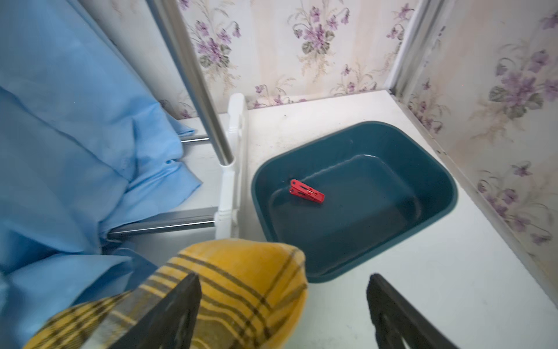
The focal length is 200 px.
is the gripper right of the dark teal bin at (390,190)
=> No.
what's the forward distance to the red clothespin from the fingertips along the tool axis
[centimeters]
=> Approx. 19.7 cm.
What forward advance puts the fingertips level with the dark teal bin (centimeters)?
=> Approx. 20.8 cm.
how far left-right is the red clothespin relative to the hand
[centimeters]
=> Right by 2.7 cm.
